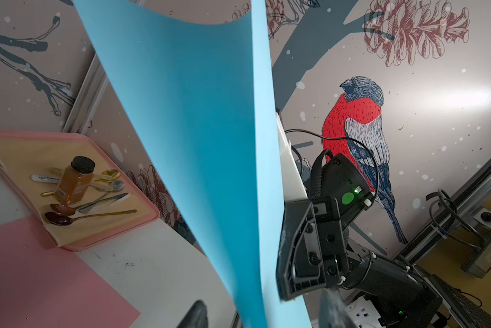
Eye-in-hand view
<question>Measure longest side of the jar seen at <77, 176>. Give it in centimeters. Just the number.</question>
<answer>11</answer>
